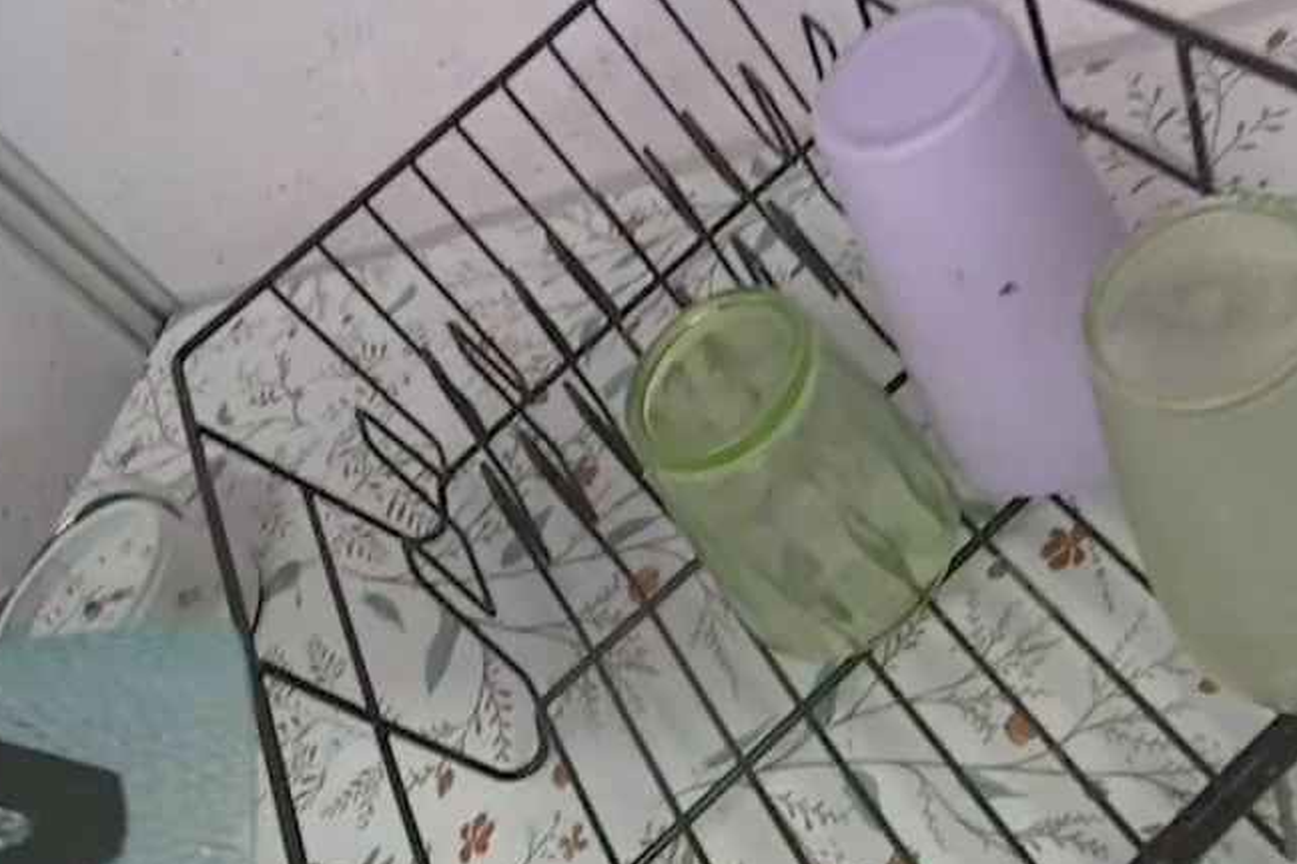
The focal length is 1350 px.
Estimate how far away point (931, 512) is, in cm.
42.1
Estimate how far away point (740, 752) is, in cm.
45.3
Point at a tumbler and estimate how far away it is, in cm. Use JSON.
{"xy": [1269, 446], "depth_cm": 28.3}
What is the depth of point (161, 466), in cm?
75.2
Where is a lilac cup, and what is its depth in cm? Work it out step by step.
Pixel: (977, 203)
Opposite edges: (886, 21), (1102, 484)
Span in pixels = sqrt((1102 - 886)^2 + (484 - 21)^2) = 511 px
Physical span ≈ 14.7 cm
Depth = focal length * physical span / span in pixels = 1350 * 14.7 / 511 = 38.8 cm
